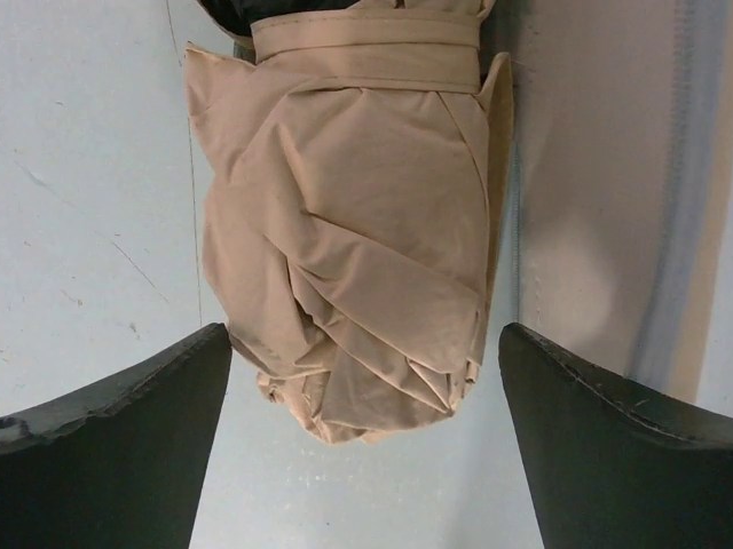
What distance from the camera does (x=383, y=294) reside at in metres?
0.13

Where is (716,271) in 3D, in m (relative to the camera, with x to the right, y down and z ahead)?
(0.131, -0.001, 0.183)

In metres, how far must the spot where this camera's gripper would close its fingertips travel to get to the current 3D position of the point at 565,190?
0.09

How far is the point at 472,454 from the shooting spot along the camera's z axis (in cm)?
21.6

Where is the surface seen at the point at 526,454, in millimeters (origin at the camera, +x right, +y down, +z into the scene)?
(41, 46, 125)

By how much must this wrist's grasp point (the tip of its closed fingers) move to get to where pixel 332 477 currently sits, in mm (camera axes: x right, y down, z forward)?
(-15, 76, 76)

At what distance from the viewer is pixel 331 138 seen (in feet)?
0.40

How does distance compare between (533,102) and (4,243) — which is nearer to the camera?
(533,102)

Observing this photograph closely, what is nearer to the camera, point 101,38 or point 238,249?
point 238,249

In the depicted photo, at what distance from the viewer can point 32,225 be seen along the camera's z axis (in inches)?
7.93

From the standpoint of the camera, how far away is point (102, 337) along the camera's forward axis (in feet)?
0.70

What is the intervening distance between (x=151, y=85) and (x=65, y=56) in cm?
3.4

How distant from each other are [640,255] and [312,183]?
0.13 metres

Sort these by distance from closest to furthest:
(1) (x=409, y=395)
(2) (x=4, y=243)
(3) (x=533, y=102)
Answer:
(1) (x=409, y=395)
(3) (x=533, y=102)
(2) (x=4, y=243)

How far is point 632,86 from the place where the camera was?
6.59 inches

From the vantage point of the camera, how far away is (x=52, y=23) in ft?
0.58

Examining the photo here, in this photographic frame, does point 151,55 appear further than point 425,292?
Yes

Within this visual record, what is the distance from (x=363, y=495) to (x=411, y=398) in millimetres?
105

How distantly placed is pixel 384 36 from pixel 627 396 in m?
0.10

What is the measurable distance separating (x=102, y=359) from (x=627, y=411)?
0.693ft

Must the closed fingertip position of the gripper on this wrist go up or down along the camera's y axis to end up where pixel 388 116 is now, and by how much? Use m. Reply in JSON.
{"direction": "up", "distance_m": 0.058}

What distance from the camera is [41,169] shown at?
194 mm

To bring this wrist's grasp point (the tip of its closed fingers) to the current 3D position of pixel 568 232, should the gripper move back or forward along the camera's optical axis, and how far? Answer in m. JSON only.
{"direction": "forward", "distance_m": 0.034}

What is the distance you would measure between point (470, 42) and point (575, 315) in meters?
0.11

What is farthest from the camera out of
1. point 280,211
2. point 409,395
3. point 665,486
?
point 409,395

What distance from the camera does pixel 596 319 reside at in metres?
0.19

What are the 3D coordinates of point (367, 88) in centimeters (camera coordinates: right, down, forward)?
(0.0, -4.7, 12.4)
